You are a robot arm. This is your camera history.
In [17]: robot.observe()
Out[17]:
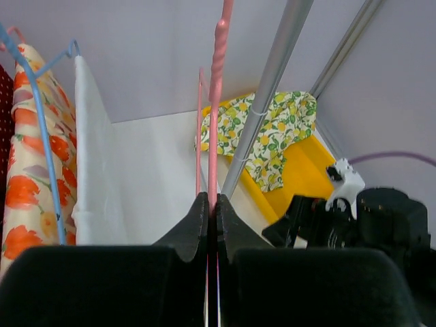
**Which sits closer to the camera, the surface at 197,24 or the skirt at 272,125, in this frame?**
the surface at 197,24

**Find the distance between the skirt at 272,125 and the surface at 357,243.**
14.2 inches

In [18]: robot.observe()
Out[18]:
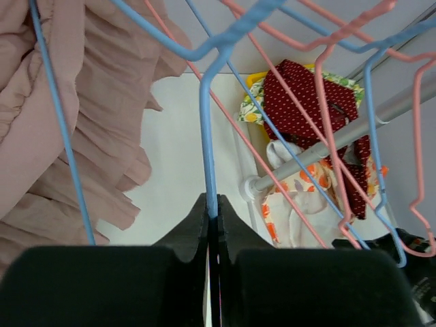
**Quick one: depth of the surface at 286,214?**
22.4 inches

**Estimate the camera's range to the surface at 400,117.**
28.8 inches

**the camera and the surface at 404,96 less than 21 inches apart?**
yes

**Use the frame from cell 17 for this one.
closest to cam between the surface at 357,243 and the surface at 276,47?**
the surface at 276,47

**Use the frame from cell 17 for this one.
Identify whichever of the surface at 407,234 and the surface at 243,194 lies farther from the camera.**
the surface at 243,194

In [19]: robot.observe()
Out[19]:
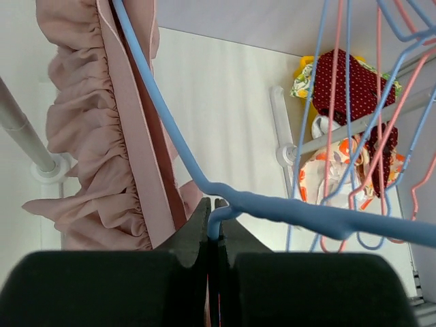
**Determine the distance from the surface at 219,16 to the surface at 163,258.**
26.8 inches

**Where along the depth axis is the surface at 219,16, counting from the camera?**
24.1 inches

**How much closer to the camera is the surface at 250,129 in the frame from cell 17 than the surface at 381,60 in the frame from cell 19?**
19.0 inches

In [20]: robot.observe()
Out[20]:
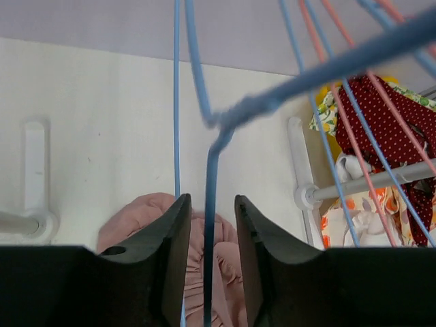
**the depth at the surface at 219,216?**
20.8 inches

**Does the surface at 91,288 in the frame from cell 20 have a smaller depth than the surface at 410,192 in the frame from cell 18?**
yes

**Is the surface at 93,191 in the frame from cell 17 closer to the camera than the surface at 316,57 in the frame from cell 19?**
yes

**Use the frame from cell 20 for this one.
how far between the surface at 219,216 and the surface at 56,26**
18.3 inches

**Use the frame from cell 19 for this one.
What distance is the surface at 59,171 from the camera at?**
18.3 inches

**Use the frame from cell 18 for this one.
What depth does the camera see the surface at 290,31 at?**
23.1 inches

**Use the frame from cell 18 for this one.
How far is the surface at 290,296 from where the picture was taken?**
1.2 inches

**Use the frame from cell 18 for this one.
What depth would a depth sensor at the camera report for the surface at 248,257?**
1.3 inches

